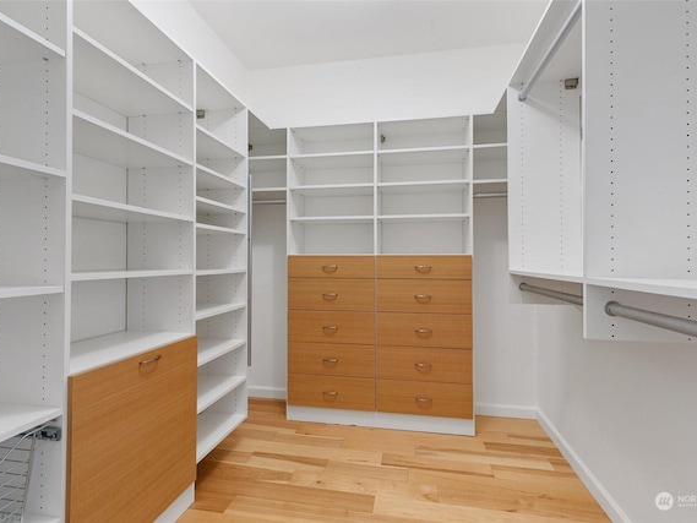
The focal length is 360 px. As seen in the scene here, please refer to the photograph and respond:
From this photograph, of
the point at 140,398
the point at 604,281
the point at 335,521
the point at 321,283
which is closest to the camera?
the point at 604,281

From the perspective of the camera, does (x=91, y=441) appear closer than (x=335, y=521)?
Yes

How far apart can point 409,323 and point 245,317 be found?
1.11m

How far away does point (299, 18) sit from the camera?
8.11ft

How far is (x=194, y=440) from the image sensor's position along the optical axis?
1.73 metres

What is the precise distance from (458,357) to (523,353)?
0.70m

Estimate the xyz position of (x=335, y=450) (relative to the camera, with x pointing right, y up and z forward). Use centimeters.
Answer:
(-8, -119, 226)

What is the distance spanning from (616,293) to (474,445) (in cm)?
169

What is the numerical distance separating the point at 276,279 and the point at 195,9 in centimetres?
201

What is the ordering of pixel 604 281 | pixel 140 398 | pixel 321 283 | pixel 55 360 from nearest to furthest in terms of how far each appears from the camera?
pixel 604 281, pixel 55 360, pixel 140 398, pixel 321 283

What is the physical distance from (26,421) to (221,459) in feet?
4.52

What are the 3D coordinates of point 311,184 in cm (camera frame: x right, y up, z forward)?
(-30, 65, 301)

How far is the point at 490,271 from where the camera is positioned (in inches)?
109

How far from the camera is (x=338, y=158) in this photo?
8.98 feet

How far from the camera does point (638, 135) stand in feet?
3.23

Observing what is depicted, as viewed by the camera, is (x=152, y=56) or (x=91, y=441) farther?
(x=152, y=56)

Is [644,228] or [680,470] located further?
[680,470]

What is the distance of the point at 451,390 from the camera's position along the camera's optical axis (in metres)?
2.42

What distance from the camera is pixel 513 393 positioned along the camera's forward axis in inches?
109

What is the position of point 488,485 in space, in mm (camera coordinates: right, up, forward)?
(739, -1183, 1886)

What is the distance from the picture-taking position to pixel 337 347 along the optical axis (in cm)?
259

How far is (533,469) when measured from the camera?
2.03m

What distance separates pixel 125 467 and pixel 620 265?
1753 millimetres
